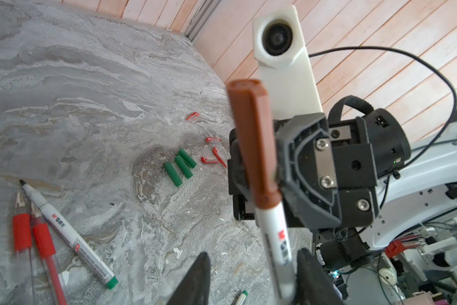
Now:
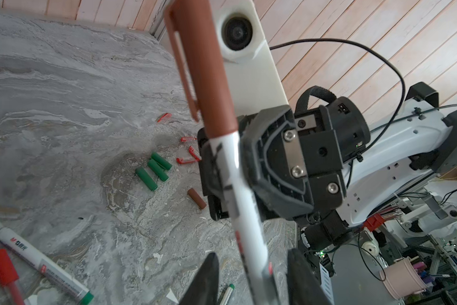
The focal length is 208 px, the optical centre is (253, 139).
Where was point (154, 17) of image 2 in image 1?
[190, 20]
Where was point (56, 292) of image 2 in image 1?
[85, 272]
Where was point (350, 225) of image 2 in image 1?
[371, 248]
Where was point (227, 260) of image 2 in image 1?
[242, 266]
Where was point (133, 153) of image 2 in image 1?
[163, 147]
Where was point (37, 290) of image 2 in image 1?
[70, 267]
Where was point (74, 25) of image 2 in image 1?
[120, 23]
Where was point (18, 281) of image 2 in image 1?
[55, 256]
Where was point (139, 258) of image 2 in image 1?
[160, 250]
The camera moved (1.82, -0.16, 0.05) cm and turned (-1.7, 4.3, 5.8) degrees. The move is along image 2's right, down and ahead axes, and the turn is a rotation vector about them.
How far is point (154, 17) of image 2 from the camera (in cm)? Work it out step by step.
Match in image 1: (190, 20)
Lens distortion: small, but non-square pixels can throw off triangulation
Depth by eye ≈ 68.0 cm
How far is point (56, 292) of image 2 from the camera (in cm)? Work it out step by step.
Match in image 1: (85, 272)
Lens distortion: small, but non-square pixels can throw off triangulation
Depth by eye ≈ 19.5 cm
